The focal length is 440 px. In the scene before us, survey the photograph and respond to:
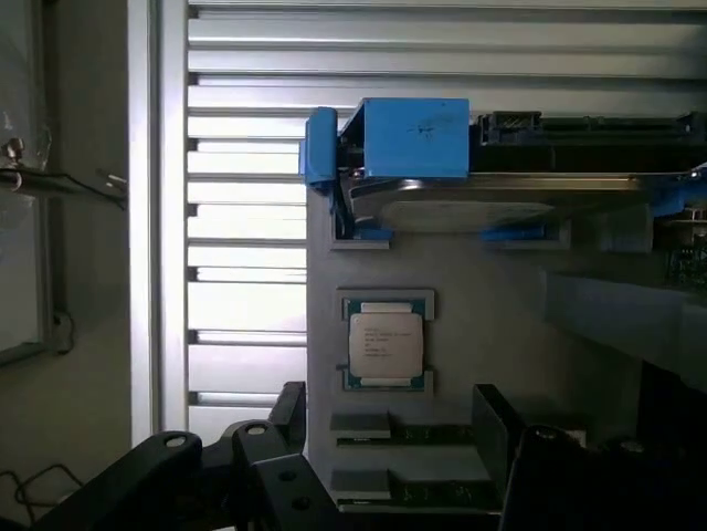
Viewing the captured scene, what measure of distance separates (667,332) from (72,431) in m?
1.355

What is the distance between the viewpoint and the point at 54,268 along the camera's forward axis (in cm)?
108.3

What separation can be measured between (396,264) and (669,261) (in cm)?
14.9

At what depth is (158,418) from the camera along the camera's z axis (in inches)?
11.06

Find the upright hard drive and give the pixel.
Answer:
[476, 204]

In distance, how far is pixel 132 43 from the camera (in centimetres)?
26.4

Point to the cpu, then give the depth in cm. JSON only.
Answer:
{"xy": [387, 344], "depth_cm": 25.2}

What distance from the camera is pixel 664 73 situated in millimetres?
258

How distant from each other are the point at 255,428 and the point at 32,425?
53.70 inches

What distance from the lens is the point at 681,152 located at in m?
0.111

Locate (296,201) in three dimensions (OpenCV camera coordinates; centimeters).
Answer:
(-3.5, -4.2, 26.9)

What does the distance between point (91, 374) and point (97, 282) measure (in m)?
0.240

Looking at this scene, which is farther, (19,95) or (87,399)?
(87,399)

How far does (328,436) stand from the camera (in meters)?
0.246

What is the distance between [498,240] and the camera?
0.253 m

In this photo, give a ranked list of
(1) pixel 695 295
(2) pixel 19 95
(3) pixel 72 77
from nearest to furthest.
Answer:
(1) pixel 695 295, (2) pixel 19 95, (3) pixel 72 77

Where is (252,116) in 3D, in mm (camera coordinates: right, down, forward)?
(-62, -95, 267)

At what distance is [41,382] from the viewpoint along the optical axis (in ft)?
3.684

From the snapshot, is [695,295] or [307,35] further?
[307,35]
